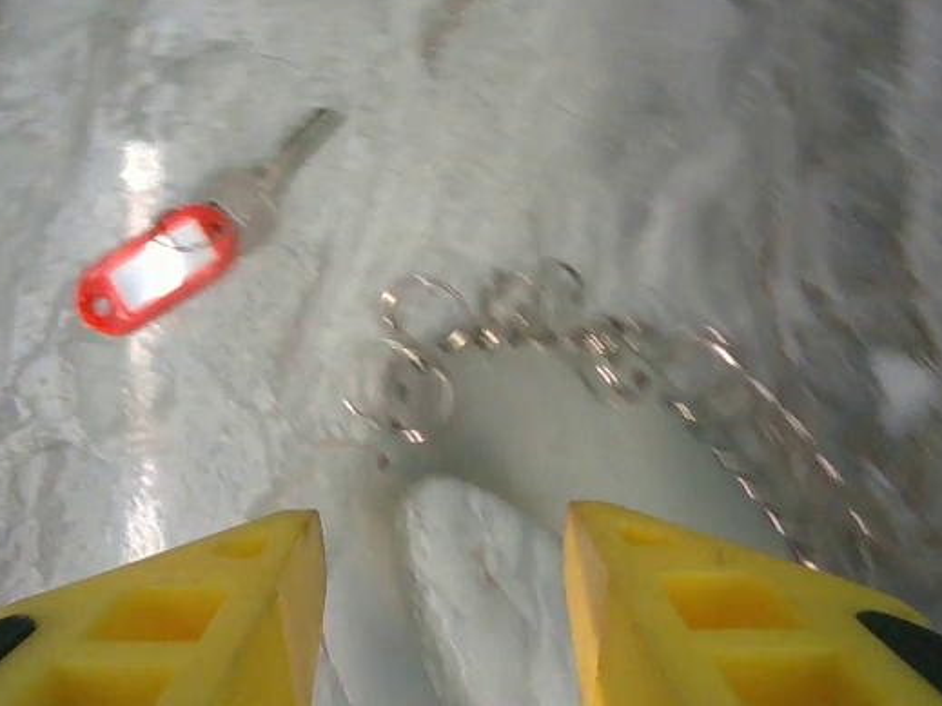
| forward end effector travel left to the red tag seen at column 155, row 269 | 0.112 meters |
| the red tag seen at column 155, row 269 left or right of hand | left |
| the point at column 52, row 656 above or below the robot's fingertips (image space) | below |
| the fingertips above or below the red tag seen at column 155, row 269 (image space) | below |
